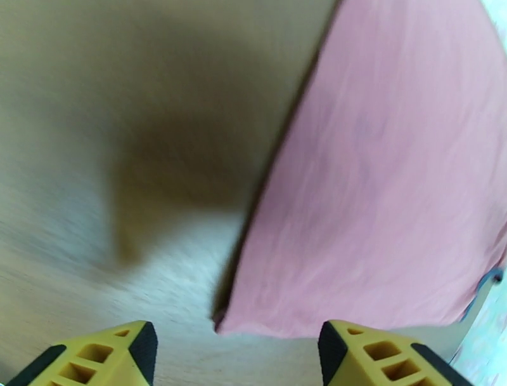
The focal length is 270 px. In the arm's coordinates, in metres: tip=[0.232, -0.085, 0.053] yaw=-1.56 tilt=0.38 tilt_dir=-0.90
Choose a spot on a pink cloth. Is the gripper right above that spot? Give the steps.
Pink cloth: pixel (377, 230)
Spot straight below the gripper: (220, 277)
Offset right in the picture ≈ 0.103 m
Offset up in the picture ≈ 0.012 m
Picture right, in the arm's axes = (cos(yaw), sin(yaw)) = (cos(-1.56), sin(-1.56)) = (0.011, -1.000)
Picture up, in the arm's axes = (-sin(yaw), cos(yaw)) = (1.000, 0.011)
Move = offset right · picture right + offset up · picture up = 0.103 · (0.011, -1.000) + 0.012 · (1.000, 0.011) = (0.013, -0.103) m
New position = tip + move = (0.232, -0.085) + (0.013, -0.103) = (0.245, -0.188) m
Distance to move = √(0.013² + (-0.103)²) = 0.104 m
Lined up (within 0.02 m)? 0.104 ≥ 0.02, so no
